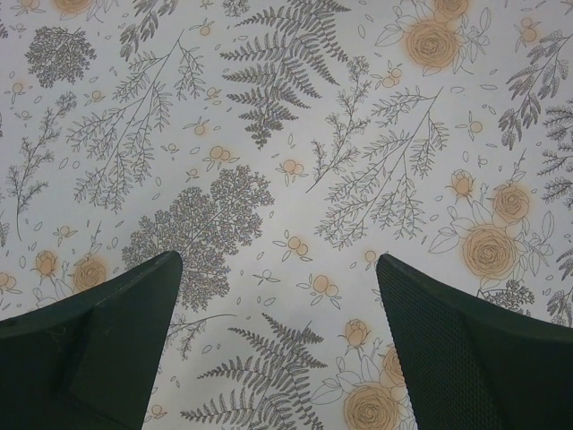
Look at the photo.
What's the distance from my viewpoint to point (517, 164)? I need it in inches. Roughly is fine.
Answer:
Roughly 11in.
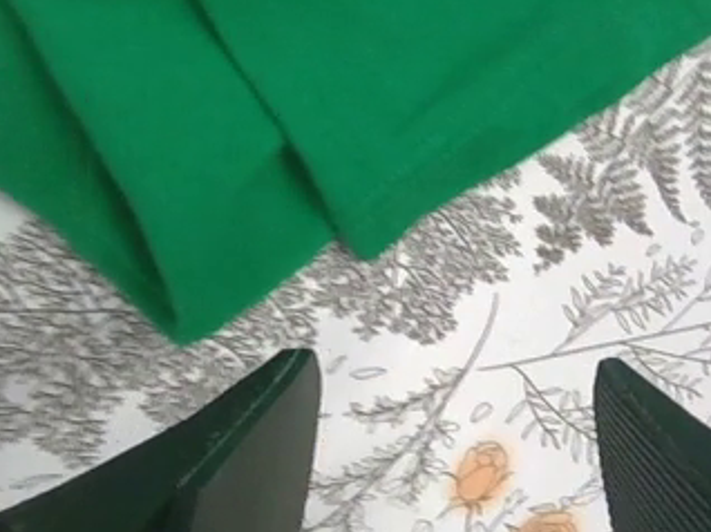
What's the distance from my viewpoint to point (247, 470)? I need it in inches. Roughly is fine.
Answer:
Roughly 4in.
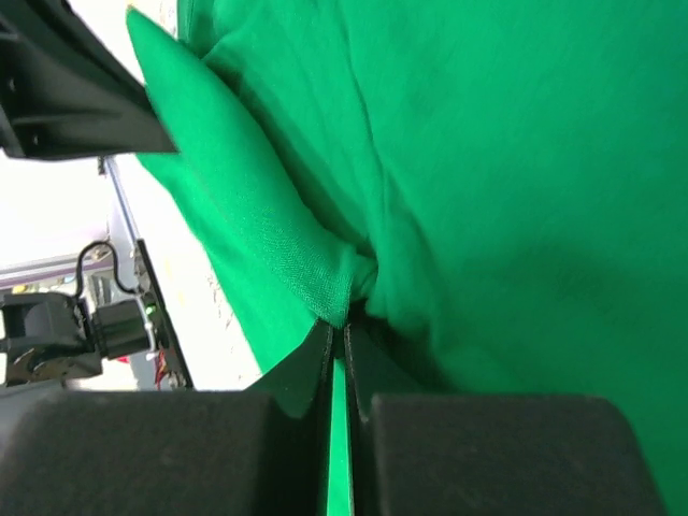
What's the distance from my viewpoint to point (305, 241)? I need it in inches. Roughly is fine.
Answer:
Roughly 6in.
